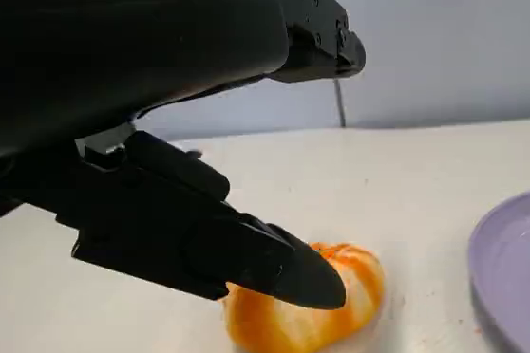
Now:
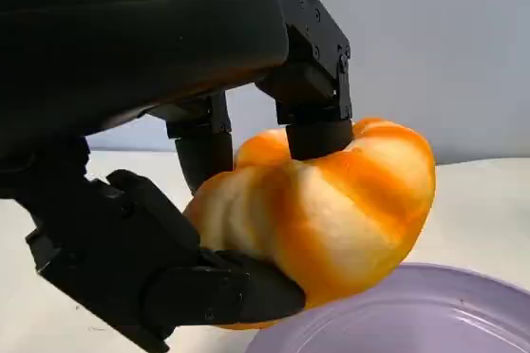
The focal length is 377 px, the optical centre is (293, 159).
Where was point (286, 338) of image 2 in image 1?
[489, 253]
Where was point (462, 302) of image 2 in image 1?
out of view
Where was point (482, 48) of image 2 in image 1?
out of view
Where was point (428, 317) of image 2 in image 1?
out of view
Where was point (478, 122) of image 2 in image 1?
out of view
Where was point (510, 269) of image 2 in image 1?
out of view
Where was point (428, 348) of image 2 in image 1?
out of view
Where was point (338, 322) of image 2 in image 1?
out of view
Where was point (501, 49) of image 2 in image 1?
out of view
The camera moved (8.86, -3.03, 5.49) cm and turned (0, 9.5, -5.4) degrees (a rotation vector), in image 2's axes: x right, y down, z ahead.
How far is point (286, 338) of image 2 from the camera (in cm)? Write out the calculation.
In image 1: (489, 253)
Lens distortion: small
Without the rotation = (489, 253) rotated by (0, -9.5, 5.4) degrees = (407, 261)
Parallax in x = 407 − 286 = 121 px
Pixels from centre = 407 − 293 = 114 px
Depth = (focal length × move right − pixels from centre × move ahead) / parallax = (377 × 8.86 − 114 × 5.49) / 121 = (3340.22 − 625.86) / 121 = 2714.36 / 121 = 22.4 cm
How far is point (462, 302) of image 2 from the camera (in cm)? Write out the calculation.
In image 1: out of view, so can't triangulate
Estimated depth ≈ 23.6 cm
